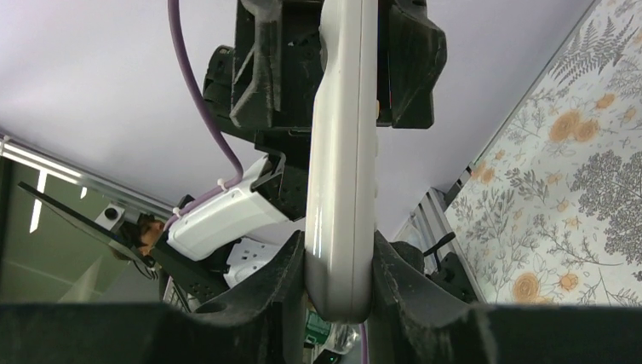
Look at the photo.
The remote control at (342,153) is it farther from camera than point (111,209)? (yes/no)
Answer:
no
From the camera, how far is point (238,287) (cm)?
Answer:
Somewhere near 8.8 centimeters.
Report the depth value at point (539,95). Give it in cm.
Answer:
Looks like 54.2 centimeters.
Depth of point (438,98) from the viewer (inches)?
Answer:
It's roughly 26.6 inches from the lens.
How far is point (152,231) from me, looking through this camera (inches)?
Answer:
Somewhere near 31.2 inches.
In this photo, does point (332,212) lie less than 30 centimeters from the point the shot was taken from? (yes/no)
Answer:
yes
